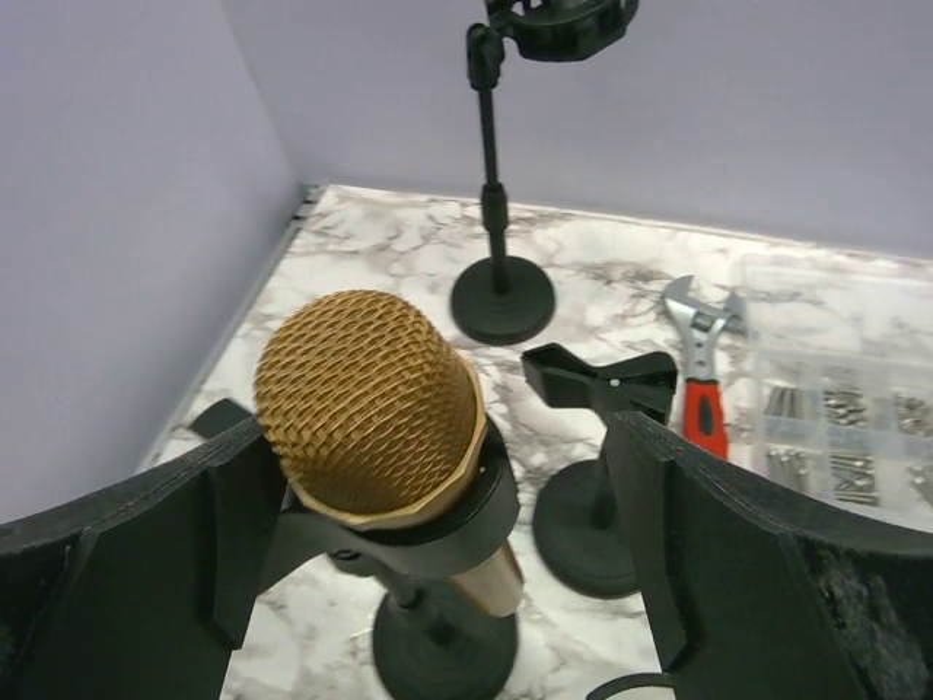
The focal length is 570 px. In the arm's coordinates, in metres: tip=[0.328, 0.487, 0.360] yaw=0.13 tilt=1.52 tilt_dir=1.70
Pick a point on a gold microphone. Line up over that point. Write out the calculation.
Gold microphone: at (371, 411)
Going straight down, the gripper lands at: (446, 428)
Error right in the picture ≈ -0.009 m
Error up in the picture ≈ -0.015 m (as if seen from straight overhead; perspective puts the point's pixel above the landing spot)
Picture right, in the arm's axes = (cos(yaw), sin(yaw)) = (cos(0.13), sin(0.13)) = (0.992, 0.130)
Picture up, in the arm's axes = (-sin(yaw), cos(yaw)) = (-0.130, 0.992)
Move = error right · picture right + error up · picture up = -0.009 · (0.992, 0.130) + (-0.015) · (-0.130, 0.992) = (-0.007, -0.016) m
New position = tip + move = (0.328, 0.487) + (-0.007, -0.016) = (0.321, 0.471) m
Length of the move = √((-0.007)² + (-0.016)²) = 0.017 m
Already lined up (within 0.02 m)? 0.017 < 0.02, so yes
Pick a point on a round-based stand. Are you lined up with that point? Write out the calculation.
Round-based stand: at (513, 317)
Going straight down, the gripper lands at: (446, 428)
Error right in the picture ≈ 0.016 m
Error up in the picture ≈ 0.297 m
Picture right, in the arm's axes = (cos(yaw), sin(yaw)) = (cos(0.13), sin(0.13)) = (0.992, 0.130)
Picture up, in the arm's axes = (-sin(yaw), cos(yaw)) = (-0.130, 0.992)
Move = error right · picture right + error up · picture up = 0.016 · (0.992, 0.130) + 0.297 · (-0.130, 0.992) = (-0.023, 0.297) m
New position = tip + move = (0.328, 0.487) + (-0.023, 0.297) = (0.305, 0.784) m
Length of the move = √((-0.023)² + 0.297²) = 0.298 m
Lined up (within 0.02 m)? 0.298 ≥ 0.02, so no
